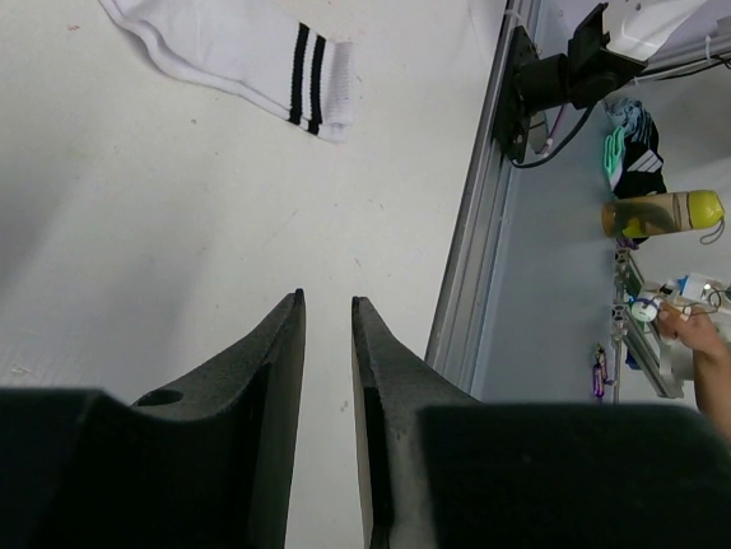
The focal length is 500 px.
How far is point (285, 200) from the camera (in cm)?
34.5
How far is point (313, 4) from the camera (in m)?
0.386
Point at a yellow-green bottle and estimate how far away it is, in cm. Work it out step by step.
Position in the image: (661, 212)
Endpoints: (659, 193), (665, 235)
Size in the image = sqrt((665 - 659)^2 + (235 - 193)^2) = 42 px
Real size: about 7.4 cm
Distance = focal length * real size / size in the image = 500 * 7.4 / 42 = 88.1 cm
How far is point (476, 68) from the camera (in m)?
0.588
